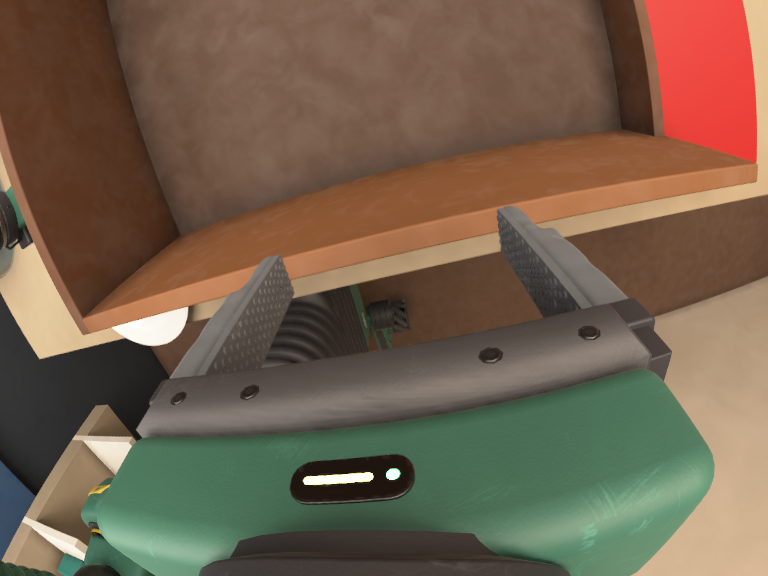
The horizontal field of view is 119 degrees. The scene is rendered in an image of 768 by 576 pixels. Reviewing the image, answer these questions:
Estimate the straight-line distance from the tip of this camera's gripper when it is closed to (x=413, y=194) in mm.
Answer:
138

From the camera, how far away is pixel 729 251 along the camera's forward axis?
1246 millimetres

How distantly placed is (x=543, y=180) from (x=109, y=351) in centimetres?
168.9

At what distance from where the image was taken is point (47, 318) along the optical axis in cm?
58.2

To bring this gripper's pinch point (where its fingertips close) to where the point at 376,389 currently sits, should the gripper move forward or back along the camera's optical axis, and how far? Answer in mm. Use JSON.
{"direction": "back", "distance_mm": 118}

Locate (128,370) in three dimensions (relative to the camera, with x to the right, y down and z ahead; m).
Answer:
(-1.146, 0.370, 1.361)

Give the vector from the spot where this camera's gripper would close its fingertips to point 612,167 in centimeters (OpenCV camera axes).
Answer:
(18.4, -8.1, 6.8)

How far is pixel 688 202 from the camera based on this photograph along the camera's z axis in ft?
1.471

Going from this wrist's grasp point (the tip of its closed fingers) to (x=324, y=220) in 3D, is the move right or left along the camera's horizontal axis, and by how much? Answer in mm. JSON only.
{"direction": "left", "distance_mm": 54}

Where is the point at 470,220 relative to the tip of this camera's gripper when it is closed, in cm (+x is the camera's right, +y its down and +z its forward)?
(5.3, -2.6, 5.0)

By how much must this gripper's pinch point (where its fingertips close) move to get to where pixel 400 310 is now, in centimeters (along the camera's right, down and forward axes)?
(5.5, 9.8, 112.4)

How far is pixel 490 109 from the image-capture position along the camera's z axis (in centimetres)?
39.7

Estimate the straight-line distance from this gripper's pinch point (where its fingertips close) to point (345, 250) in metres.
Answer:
0.068

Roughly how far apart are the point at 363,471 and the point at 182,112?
1.650ft

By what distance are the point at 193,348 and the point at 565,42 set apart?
0.492 m

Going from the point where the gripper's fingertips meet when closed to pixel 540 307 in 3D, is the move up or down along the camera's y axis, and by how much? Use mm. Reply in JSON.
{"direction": "down", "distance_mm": 25}

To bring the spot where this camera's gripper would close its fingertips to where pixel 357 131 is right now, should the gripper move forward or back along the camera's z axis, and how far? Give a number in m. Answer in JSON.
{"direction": "forward", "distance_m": 0.230}

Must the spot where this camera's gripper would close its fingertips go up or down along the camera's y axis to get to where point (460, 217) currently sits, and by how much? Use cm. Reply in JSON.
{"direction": "up", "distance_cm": 2.8}

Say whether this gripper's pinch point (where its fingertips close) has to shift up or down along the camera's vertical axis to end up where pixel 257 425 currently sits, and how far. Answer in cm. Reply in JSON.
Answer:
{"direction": "down", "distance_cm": 4.4}

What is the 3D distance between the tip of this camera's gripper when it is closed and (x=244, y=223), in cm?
27.5
